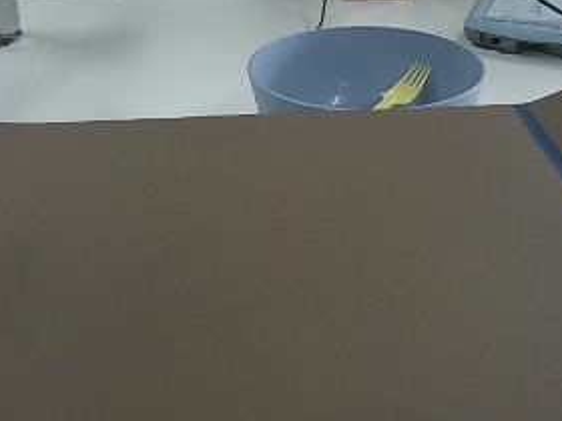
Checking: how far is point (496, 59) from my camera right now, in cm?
Around 102.8 centimetres.
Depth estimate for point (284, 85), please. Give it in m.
Roughly 0.802 metres from the viewpoint.
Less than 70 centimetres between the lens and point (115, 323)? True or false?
true
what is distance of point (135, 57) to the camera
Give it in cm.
Point (135, 57) sits about 105.5 centimetres away.
